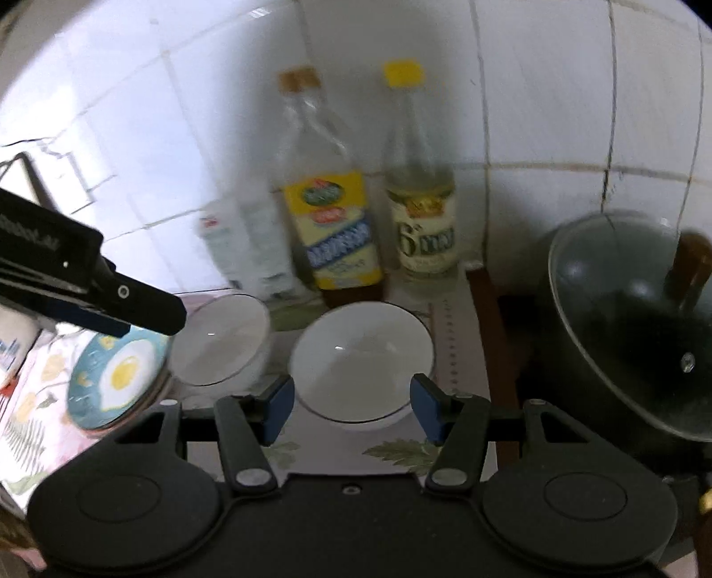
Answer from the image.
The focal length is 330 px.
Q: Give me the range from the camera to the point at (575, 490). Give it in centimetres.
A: Maybe 4.5 centimetres.
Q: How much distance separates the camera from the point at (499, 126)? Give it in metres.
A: Depth: 0.268 metres.
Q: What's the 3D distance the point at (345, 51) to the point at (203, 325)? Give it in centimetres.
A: About 31.2 centimetres apart.
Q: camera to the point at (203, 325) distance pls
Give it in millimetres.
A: It's about 334 millimetres away.
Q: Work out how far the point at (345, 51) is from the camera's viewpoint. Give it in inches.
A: Depth: 9.2 inches.
